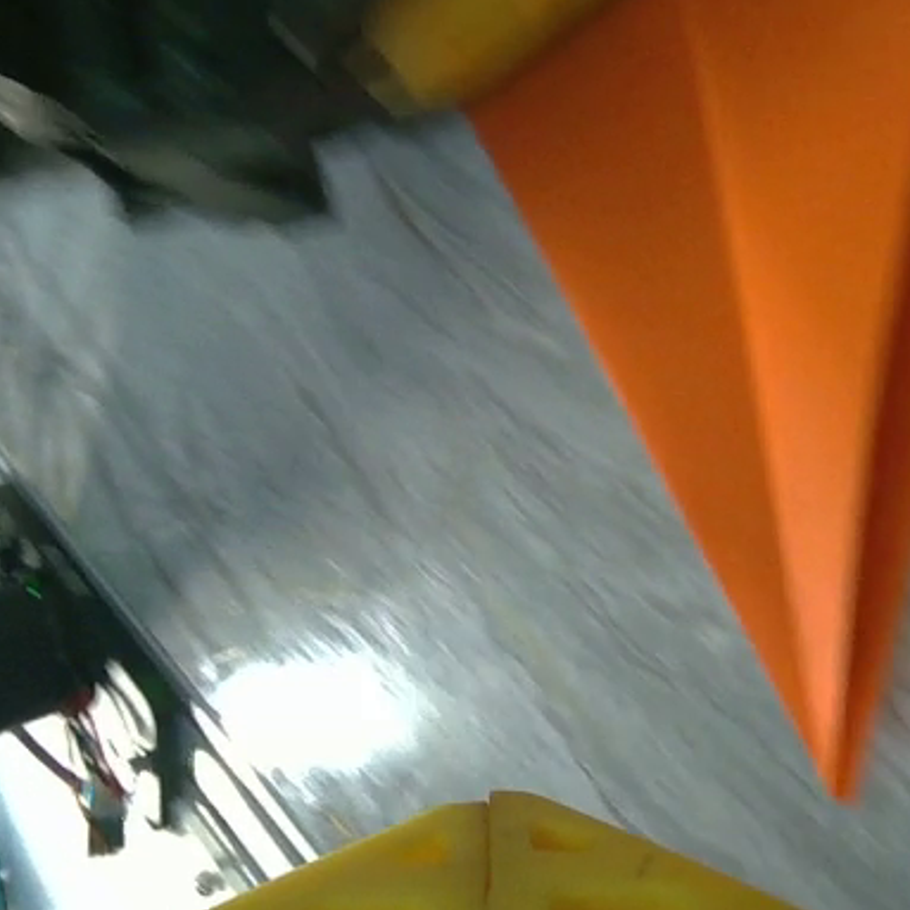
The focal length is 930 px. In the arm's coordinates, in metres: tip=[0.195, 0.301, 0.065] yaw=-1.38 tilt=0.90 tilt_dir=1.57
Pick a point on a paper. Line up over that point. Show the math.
Paper: at (787, 234)
Going straight down, the gripper lands at: (788, 679)
Gap right in the picture: about -0.004 m
Gap up in the picture: about 0.059 m
Picture right, in the arm's axes = (cos(yaw), sin(yaw)) = (cos(-1.38), sin(-1.38)) = (0.190, -0.982)
Picture up, in the arm's axes = (-sin(yaw), cos(yaw)) = (0.982, 0.190)
Move = gap right * picture right + gap up * picture up = -0.004 * (0.190, -0.982) + 0.059 * (0.982, 0.190) = (0.057, 0.015) m
New position = tip + move = (0.195, 0.301) + (0.057, 0.015) = (0.252, 0.316) m
Length of the move = sqrt(0.057^2 + 0.015^2) = 0.059 m
Lined up already (within 0.02 m)? 0.059 >= 0.02, so no
